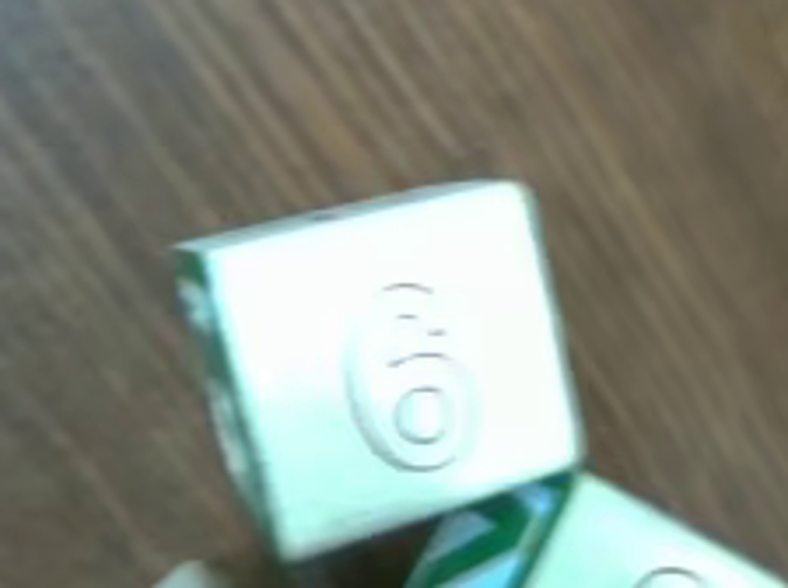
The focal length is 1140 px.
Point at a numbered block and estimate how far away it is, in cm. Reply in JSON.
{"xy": [372, 309], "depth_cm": 10.3}
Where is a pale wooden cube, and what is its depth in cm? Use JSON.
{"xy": [565, 579], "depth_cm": 11.2}
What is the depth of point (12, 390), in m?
0.119
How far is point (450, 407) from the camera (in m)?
0.107
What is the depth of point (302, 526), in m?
0.102
